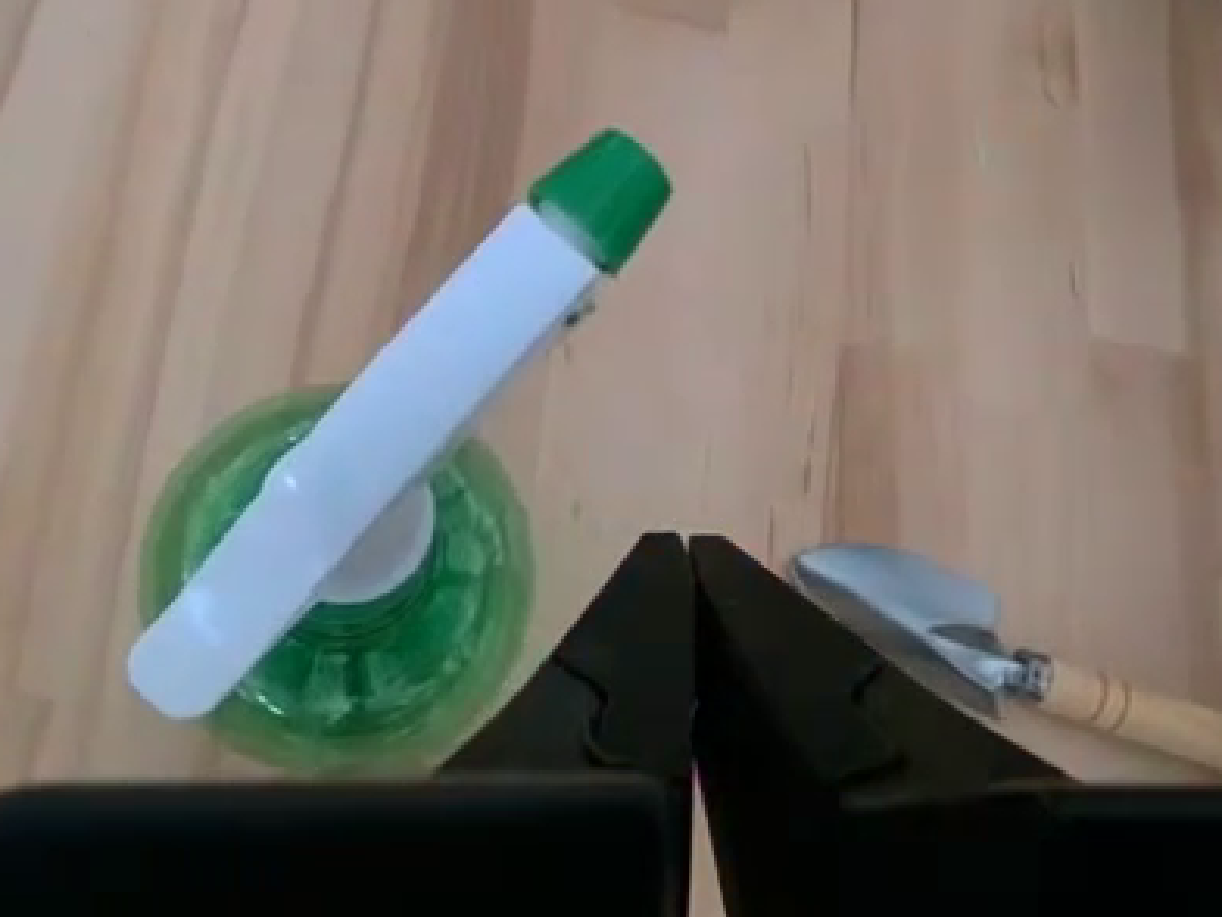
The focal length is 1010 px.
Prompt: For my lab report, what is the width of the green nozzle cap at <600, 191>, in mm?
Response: Maybe 14 mm.

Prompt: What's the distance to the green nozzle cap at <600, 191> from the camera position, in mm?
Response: I'd say 129 mm.

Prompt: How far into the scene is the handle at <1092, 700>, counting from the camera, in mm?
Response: About 295 mm from the camera.

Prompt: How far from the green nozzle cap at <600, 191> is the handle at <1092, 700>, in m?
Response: Around 0.247 m, point to point.

